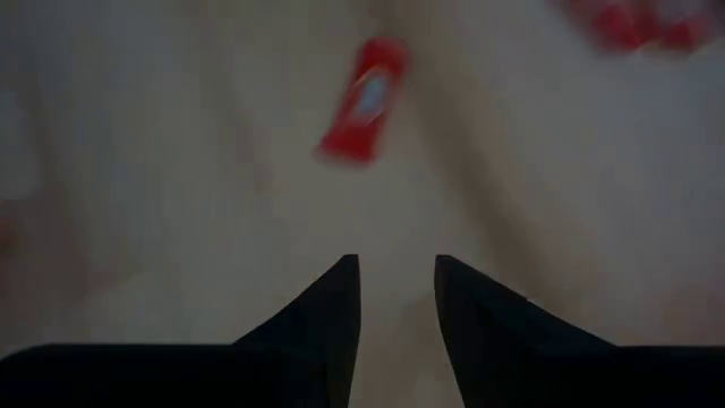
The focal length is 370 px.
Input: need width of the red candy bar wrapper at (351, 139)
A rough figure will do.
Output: The red candy bar wrapper at (351, 139): about 0.03 meters.
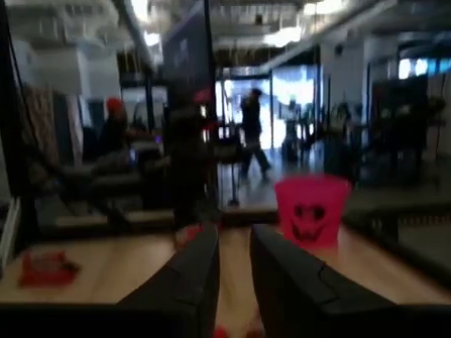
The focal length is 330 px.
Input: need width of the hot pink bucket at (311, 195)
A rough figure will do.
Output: The hot pink bucket at (311, 195): about 0.12 meters.
